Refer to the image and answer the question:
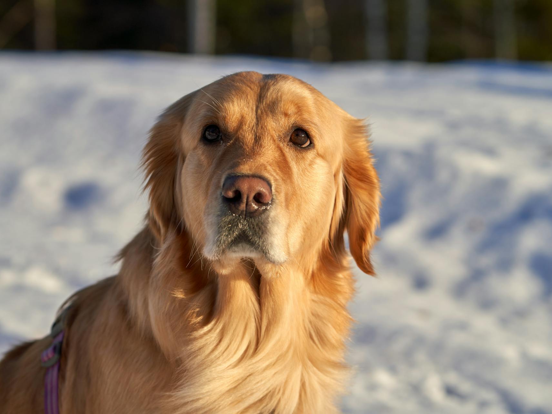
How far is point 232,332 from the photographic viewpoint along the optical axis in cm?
244

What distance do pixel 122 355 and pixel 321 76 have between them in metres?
8.06

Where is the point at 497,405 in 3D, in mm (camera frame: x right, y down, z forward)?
(1365, 1223, 3609)

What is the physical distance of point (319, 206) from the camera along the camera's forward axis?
2571 mm

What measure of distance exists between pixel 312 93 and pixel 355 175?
49cm

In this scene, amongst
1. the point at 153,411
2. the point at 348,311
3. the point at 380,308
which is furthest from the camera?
the point at 380,308

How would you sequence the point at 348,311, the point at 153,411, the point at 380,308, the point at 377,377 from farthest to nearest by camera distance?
the point at 380,308, the point at 377,377, the point at 348,311, the point at 153,411

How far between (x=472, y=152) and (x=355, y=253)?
3984mm

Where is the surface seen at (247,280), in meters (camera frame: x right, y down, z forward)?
(-0.12, 0.32, 2.50)

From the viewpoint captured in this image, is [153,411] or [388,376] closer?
[153,411]

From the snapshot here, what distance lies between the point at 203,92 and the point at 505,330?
10.1ft

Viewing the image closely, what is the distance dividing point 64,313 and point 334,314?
1.23 m

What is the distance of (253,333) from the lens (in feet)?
8.18

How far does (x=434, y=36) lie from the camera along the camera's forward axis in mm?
26114

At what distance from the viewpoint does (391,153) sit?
6.24 metres

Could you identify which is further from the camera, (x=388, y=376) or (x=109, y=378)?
(x=388, y=376)

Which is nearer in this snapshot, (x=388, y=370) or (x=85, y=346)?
(x=85, y=346)

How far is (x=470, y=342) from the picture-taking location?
421 cm

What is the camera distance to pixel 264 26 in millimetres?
25042

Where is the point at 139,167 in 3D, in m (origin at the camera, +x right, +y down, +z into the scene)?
(-0.63, -0.18, 2.67)

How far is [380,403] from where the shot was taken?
356cm

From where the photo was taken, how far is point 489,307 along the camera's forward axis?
464 centimetres

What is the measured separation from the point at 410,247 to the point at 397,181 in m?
0.95
